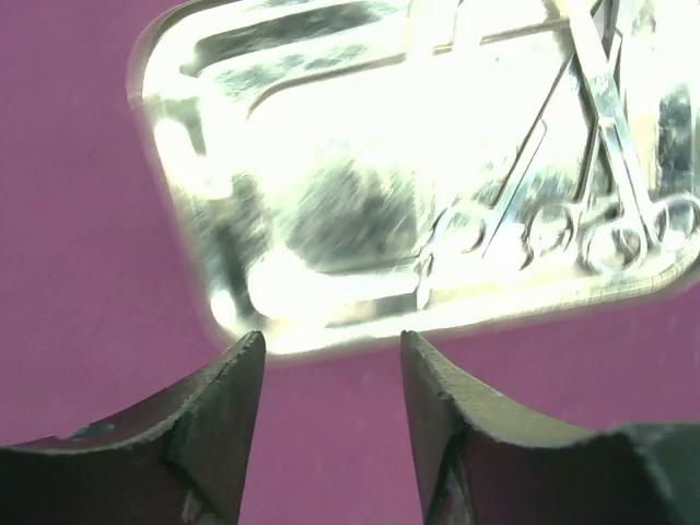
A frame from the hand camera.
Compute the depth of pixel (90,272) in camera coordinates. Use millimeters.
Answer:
Roughly 219 millimeters.
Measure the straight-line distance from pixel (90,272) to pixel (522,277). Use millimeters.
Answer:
The distance is about 220 millimeters.
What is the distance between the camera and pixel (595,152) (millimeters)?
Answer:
About 190 millimeters from the camera.
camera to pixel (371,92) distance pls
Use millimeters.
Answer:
Maybe 190 millimeters.
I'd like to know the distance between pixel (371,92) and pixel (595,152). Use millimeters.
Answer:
Close to 104 millimeters.
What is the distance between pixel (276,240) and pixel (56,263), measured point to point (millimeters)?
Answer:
roughly 117 millimeters
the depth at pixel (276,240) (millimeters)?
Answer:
Depth: 211 millimeters.
